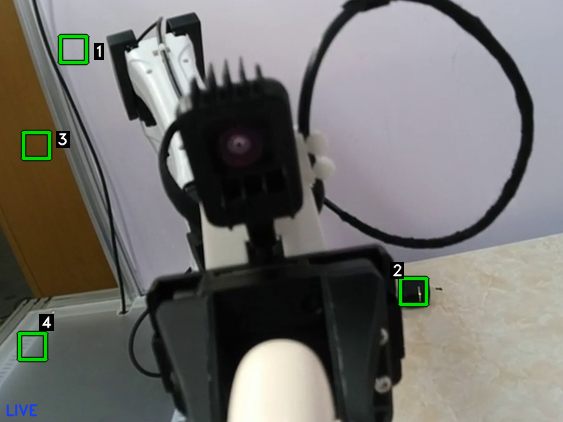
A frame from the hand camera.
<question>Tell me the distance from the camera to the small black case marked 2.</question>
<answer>About 65 cm.</answer>
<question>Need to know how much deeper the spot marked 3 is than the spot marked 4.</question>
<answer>About 44 cm.</answer>
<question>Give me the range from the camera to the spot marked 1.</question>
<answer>About 69 cm.</answer>
